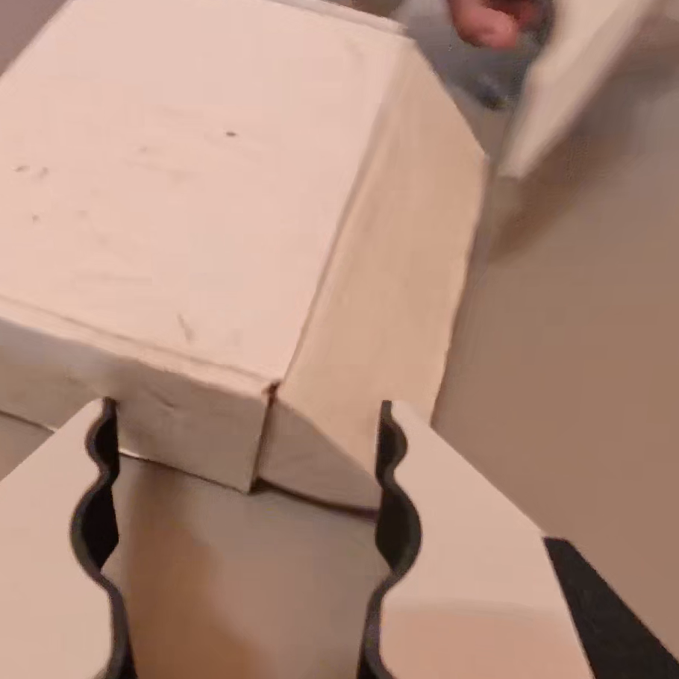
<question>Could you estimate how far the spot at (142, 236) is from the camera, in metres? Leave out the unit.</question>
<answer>0.150</answer>
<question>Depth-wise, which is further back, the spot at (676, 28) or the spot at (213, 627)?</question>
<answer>spot at (676, 28)</answer>
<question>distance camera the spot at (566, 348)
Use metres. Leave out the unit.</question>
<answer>0.232</answer>
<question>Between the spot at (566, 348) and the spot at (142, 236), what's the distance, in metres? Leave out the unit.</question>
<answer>0.154</answer>
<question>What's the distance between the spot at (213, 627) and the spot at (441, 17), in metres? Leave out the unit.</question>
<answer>0.321</answer>
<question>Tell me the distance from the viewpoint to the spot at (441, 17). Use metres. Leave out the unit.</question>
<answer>0.355</answer>
